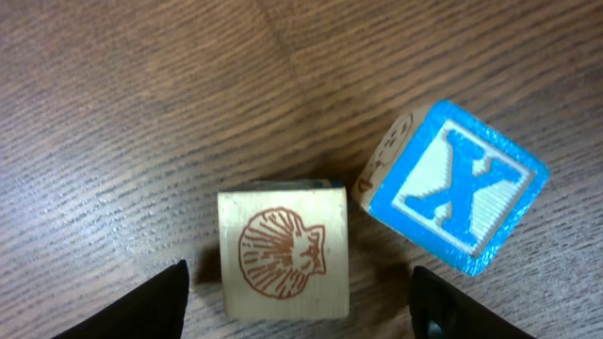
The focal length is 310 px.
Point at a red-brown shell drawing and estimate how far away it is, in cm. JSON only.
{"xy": [281, 254], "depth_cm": 6.9}
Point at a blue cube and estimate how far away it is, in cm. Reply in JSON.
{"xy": [450, 183], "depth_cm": 6.6}
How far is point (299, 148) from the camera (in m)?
0.10
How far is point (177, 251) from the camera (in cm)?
10.2
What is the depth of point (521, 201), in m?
0.07
